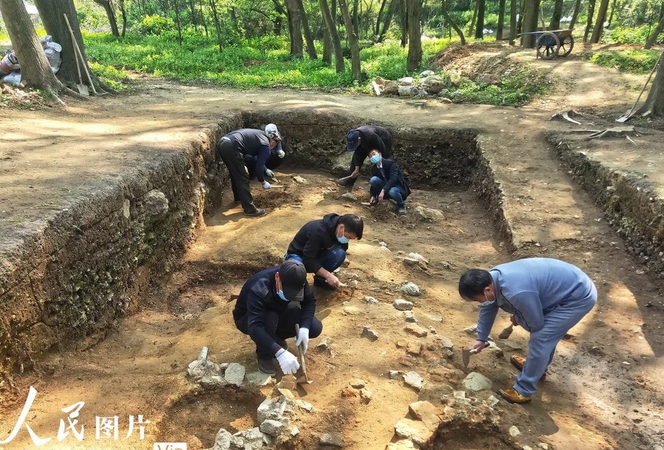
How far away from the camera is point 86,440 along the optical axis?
3.02 m

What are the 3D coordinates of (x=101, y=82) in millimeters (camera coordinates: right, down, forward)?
(-5223, -3227, 10640)

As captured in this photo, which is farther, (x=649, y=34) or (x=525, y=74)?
(x=649, y=34)

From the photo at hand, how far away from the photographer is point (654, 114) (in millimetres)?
9205

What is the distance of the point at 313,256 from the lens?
4.77 metres

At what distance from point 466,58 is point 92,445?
17.1m

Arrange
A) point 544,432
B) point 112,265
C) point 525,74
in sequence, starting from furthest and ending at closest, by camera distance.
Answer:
1. point 525,74
2. point 112,265
3. point 544,432

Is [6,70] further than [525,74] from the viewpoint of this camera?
No

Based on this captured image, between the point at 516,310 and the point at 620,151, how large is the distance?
17.8 ft

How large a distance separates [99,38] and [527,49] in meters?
19.7

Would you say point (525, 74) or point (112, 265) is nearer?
point (112, 265)

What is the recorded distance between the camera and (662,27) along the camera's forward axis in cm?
1494

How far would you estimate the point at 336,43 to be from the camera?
1538cm

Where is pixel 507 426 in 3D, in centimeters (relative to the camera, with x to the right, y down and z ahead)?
(124, 142, 323)

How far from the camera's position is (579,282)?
346 centimetres

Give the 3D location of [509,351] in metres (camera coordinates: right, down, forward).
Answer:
(1.64, 1.18, 4.29)

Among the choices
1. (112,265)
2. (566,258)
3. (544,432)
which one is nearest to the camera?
(544,432)

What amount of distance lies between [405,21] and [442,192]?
561 inches

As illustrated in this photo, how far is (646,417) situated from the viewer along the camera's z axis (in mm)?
3617

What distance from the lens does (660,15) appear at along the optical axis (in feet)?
60.9

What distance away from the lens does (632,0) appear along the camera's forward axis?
21.3 m

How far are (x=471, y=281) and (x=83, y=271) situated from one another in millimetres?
3327

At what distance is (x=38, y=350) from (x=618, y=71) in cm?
1491
